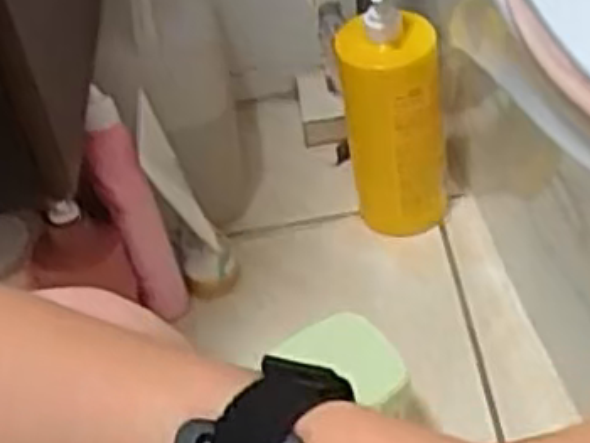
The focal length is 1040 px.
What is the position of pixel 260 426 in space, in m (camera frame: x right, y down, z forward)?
(-0.008, 0.052, 0.277)

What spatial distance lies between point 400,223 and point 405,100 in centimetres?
14.3

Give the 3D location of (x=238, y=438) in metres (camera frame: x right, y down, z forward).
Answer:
(-0.014, 0.055, 0.276)

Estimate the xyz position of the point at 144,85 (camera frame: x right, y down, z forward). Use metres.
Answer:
(-0.146, -0.134, 1.023)

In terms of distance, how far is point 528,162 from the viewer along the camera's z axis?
114.3cm

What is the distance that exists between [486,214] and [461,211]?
5.9cm

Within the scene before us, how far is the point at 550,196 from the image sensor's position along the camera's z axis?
1119 mm

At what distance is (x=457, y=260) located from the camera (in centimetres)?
105.3

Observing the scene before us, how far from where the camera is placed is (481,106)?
3.980 ft

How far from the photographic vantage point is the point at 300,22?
4.104ft

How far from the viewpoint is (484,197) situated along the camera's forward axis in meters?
1.158

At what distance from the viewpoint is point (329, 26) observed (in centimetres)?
105.8

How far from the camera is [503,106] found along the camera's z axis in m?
1.205

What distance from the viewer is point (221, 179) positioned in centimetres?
117.4
